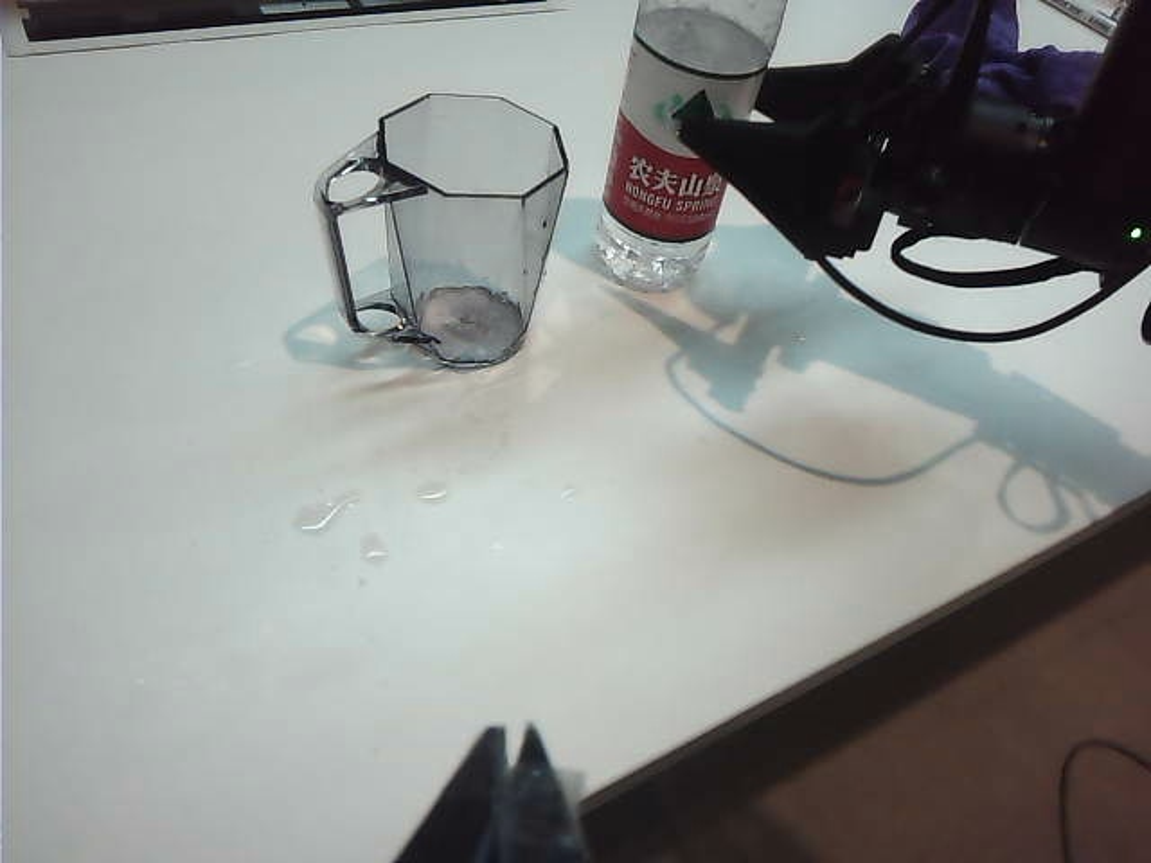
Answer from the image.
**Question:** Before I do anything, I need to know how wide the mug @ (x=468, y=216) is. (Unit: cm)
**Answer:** 10

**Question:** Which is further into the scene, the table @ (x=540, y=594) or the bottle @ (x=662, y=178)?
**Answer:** bottle

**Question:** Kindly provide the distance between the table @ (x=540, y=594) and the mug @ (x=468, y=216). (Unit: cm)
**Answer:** 16

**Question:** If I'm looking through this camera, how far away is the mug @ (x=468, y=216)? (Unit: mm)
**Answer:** 332

